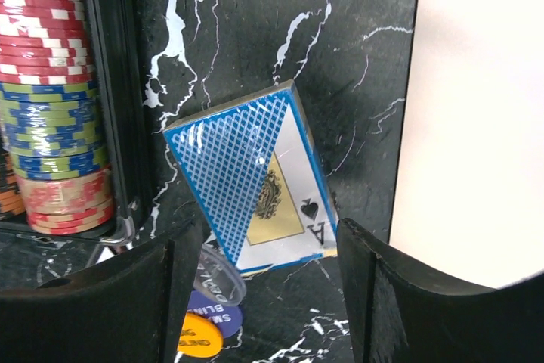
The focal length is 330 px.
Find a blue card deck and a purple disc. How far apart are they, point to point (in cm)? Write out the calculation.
Blue card deck: at (255, 178), depth ≈ 16.0 cm
Purple disc: at (216, 313), depth ≈ 22.8 cm
Gap across the image ≈ 9.9 cm
Depth gap = 22.8 - 16.0 = 6.8 cm
Total distance = √(gap across the image² + depth gap²) = √(9.9² + 6.8²) = 12.0 cm
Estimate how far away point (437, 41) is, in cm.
14.4
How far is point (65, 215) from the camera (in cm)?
14.9
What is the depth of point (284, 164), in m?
0.156
